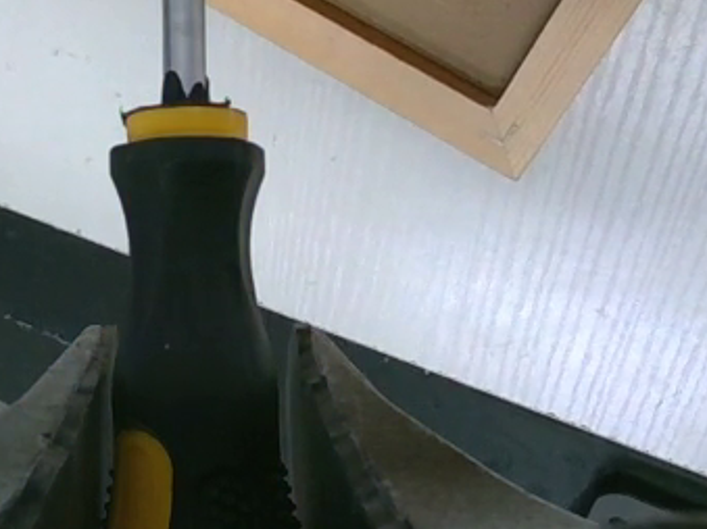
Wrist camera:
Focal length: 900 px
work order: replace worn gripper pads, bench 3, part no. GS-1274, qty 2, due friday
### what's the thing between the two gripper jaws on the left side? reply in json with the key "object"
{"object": "screwdriver"}

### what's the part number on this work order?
the part number is GS-1274.

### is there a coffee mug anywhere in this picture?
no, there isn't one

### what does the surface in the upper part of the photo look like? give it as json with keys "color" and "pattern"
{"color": "white", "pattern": "wood-grain streaks"}

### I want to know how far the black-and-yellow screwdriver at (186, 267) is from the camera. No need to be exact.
Maybe 12cm.

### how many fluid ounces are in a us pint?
16 fluid ounces

